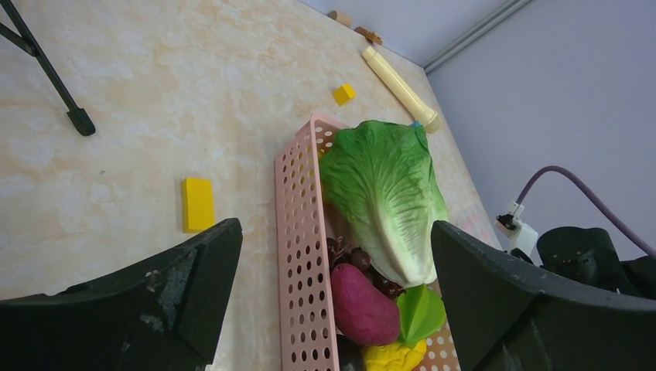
Question: Find which of pixel [367, 199] and pixel [473, 345] lies farther from the camera.
Answer: pixel [367, 199]

Question: From this vantage point, how far off is the lettuce? (in m)
If it isn't there, say "null".
Answer: 0.326

Question: Find which of pixel [66, 300] and pixel [273, 314] lies farther from the camera.
Answer: pixel [273, 314]

